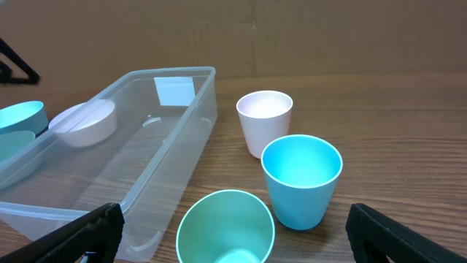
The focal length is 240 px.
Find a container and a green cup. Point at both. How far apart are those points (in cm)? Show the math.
Container: pixel (130, 171), depth ≈ 37.7 cm
Green cup: pixel (226, 234), depth ≈ 23.0 cm
Difference across the image ≈ 16.1 cm
Depth difference = 37.7 - 23.0 = 14.7 cm
Total distance = sqrt(difference across the image^2 + depth difference^2) = sqrt(16.1^2 + 14.7^2) = 21.8 cm
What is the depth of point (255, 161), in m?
0.360
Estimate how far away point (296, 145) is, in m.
0.263
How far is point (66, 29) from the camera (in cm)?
65.4
